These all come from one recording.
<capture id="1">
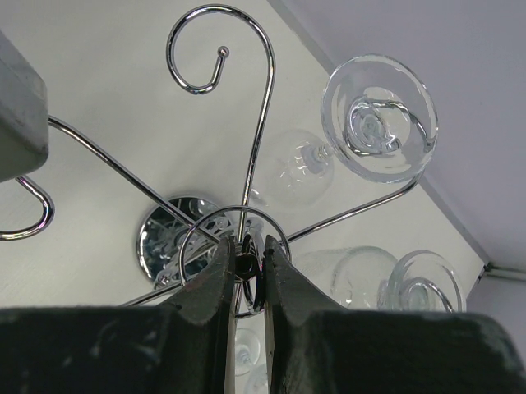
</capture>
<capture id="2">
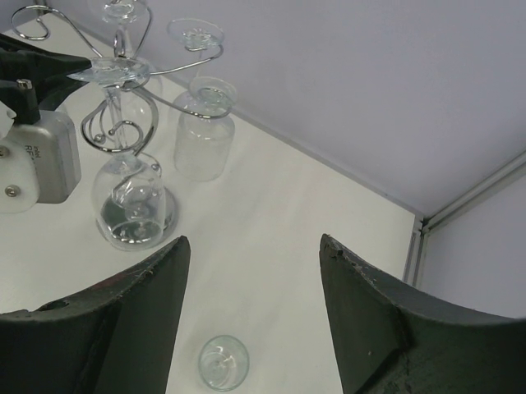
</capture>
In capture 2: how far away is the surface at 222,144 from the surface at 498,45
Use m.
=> 0.489
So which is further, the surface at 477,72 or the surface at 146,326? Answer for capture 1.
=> surface at 477,72
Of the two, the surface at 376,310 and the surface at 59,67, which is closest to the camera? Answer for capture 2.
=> surface at 376,310
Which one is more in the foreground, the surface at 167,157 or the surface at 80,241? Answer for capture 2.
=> surface at 80,241
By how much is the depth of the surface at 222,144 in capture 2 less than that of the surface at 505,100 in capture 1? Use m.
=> 0.062
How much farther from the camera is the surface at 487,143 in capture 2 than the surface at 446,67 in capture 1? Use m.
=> 0.168
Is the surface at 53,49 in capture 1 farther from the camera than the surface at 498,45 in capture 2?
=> no
